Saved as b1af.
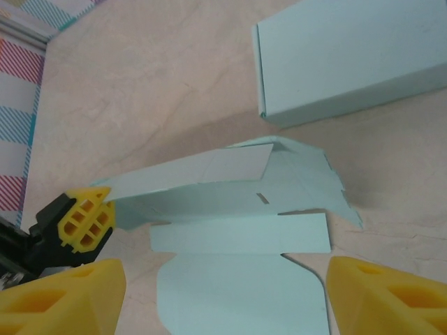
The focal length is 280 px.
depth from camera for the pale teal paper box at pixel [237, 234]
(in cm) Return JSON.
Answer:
{"value_cm": 30}
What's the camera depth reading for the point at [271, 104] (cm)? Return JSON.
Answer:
{"value_cm": 25}
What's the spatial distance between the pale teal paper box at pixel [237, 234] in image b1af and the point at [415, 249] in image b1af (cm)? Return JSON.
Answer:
{"value_cm": 16}
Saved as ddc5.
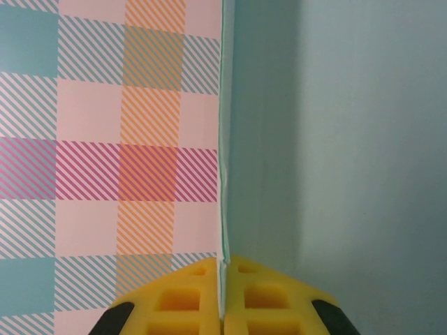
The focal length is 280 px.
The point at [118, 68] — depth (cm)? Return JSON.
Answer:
{"value_cm": 40}
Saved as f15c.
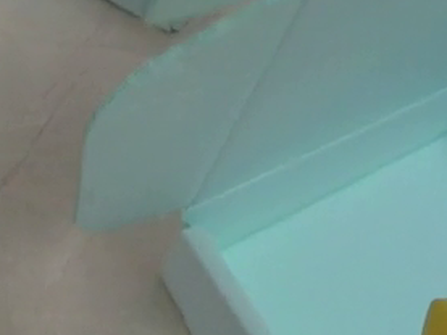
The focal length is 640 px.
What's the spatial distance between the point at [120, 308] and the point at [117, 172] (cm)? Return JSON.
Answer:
{"value_cm": 8}
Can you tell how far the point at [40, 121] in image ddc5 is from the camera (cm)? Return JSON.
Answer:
{"value_cm": 39}
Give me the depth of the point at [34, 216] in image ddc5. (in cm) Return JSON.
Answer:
{"value_cm": 40}
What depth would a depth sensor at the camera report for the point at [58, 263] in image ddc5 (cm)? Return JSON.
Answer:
{"value_cm": 41}
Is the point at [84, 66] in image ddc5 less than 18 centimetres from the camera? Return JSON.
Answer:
{"value": false}
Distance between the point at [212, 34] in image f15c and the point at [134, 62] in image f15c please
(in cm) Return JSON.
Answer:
{"value_cm": 15}
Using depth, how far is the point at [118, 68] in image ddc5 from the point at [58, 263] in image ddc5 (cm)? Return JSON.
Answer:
{"value_cm": 31}
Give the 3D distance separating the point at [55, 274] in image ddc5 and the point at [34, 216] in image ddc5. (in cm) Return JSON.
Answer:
{"value_cm": 9}
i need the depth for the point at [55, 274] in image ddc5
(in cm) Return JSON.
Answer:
{"value_cm": 41}
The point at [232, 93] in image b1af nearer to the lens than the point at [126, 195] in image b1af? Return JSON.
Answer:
{"value": false}
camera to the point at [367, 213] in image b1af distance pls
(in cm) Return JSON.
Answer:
{"value_cm": 23}
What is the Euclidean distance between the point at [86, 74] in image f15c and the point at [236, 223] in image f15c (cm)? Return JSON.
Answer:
{"value_cm": 9}
